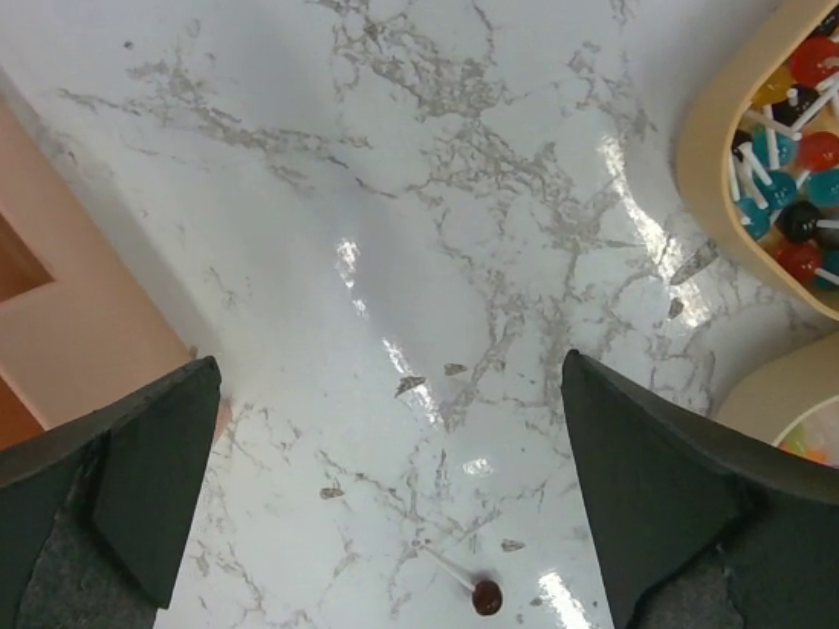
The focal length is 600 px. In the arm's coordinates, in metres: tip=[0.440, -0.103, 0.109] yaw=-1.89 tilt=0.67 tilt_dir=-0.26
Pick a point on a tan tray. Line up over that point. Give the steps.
Tan tray: pixel (717, 109)
Spot straight below the gripper: (404, 292)
Gap right in the picture ≈ 0.104 m
Gap up in the picture ≈ 0.067 m
Picture right, in the arm's axes = (cos(yaw), sin(yaw)) = (cos(-1.89), sin(-1.89)) = (-0.314, -0.949)
Picture up, in the arm's axes = (-sin(yaw), cos(yaw)) = (0.949, -0.314)
Move = gap right × picture right + gap up × picture up = 0.104 × (-0.314, -0.949) + 0.067 × (0.949, -0.314) = (0.031, -0.120) m
New position = tip + move = (0.440, -0.103) + (0.031, -0.120) = (0.471, -0.223) m
Length of the move = √(0.031² + (-0.120)²) = 0.124 m
Lined up to begin with (within 0.02 m)? 0.124 ≥ 0.02, so no
